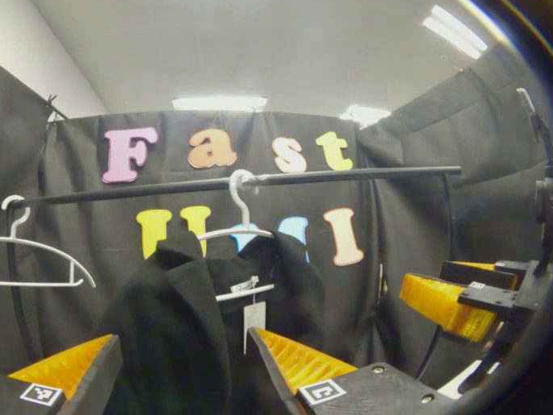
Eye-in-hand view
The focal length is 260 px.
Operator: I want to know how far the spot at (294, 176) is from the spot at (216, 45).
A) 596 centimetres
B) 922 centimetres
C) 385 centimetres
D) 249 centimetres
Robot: D
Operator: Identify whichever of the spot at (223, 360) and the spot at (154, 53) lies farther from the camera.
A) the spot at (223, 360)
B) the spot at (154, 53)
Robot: B
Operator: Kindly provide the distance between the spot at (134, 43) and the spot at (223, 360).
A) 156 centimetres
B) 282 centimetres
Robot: B
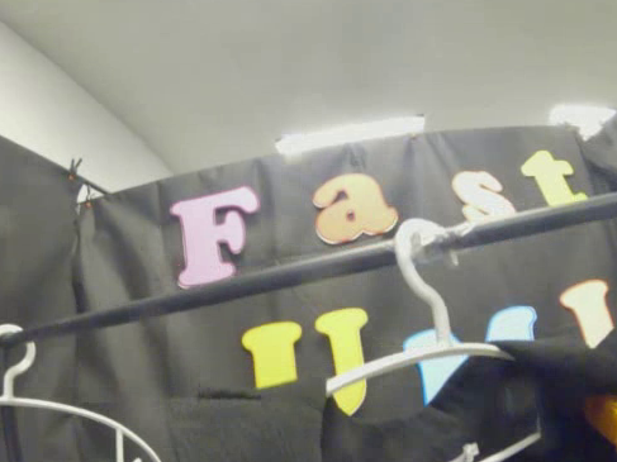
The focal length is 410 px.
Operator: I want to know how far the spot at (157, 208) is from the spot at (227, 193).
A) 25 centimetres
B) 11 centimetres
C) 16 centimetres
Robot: A
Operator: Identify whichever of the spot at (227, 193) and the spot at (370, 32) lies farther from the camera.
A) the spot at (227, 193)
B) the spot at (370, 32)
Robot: B
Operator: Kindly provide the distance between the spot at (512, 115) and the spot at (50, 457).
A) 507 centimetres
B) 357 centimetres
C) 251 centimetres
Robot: B
